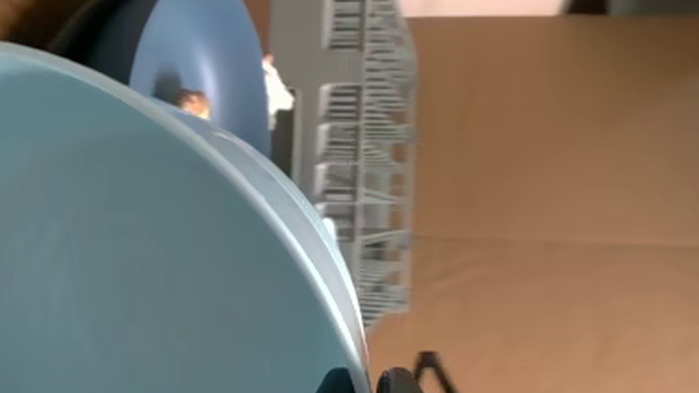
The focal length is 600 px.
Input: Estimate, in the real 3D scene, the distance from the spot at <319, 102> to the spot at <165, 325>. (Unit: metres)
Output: My estimate is 0.49 m.
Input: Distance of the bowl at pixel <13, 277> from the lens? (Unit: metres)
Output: About 0.13 m.
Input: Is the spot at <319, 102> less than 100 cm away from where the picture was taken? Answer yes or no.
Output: Yes.
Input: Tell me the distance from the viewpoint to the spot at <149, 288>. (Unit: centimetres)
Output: Close to 13 cm.
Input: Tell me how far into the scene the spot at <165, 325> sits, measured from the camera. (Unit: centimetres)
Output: Somewhere near 13 cm.
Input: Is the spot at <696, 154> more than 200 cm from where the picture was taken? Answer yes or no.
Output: No.
